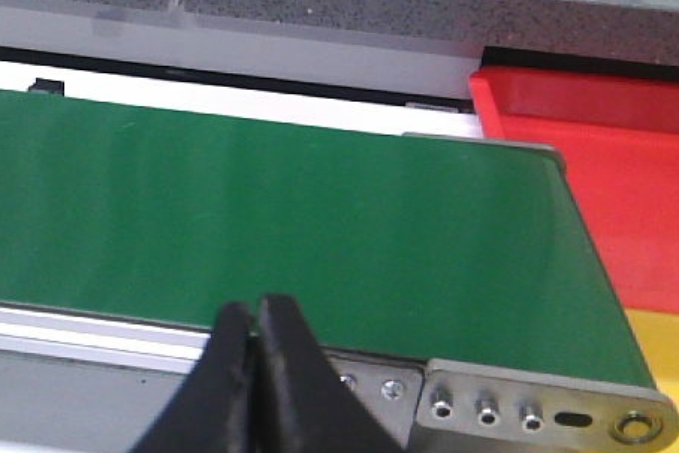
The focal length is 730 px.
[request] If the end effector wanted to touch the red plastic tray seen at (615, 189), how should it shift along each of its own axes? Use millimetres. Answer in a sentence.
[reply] In the end effector's own frame, reaching the red plastic tray seen at (615, 189) takes a move of 223 millimeters to the right, 111 millimeters down and 331 millimeters forward.
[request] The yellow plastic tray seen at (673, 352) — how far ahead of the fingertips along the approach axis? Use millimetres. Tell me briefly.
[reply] About 180 millimeters, forward only.
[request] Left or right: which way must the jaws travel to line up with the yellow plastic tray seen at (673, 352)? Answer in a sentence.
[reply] The answer is right.
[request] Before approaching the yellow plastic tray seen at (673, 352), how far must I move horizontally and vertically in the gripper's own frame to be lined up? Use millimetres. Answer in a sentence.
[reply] The alignment correction needed for the yellow plastic tray seen at (673, 352) in the gripper's frame is 182 millimeters to the right and 125 millimeters down.
